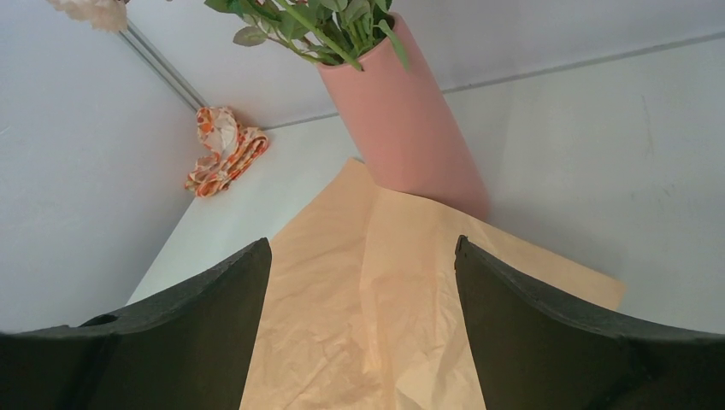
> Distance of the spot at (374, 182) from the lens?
0.428 m.
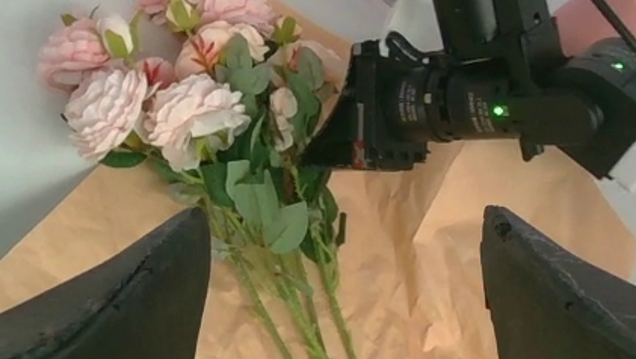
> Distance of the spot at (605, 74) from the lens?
0.366 m.
